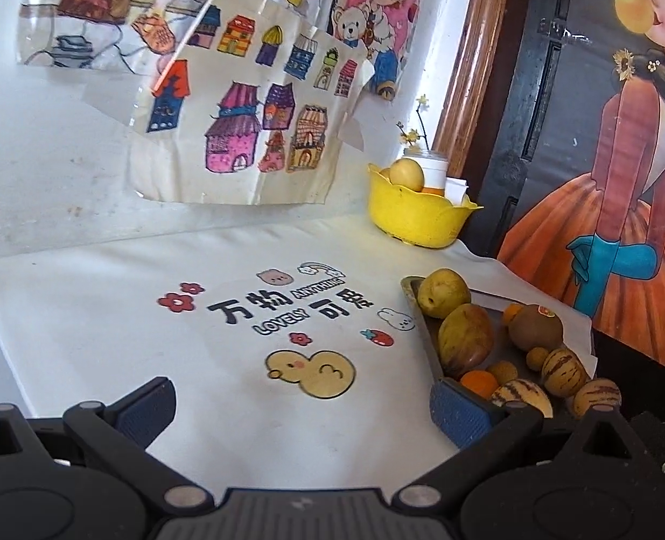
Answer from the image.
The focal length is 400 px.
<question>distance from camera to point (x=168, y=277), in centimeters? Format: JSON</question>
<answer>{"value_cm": 34.1}</answer>
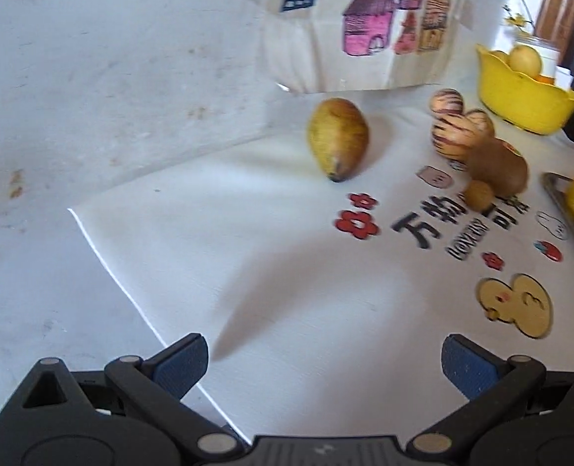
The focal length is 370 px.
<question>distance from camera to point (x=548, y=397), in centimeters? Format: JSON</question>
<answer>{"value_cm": 6.9}</answer>
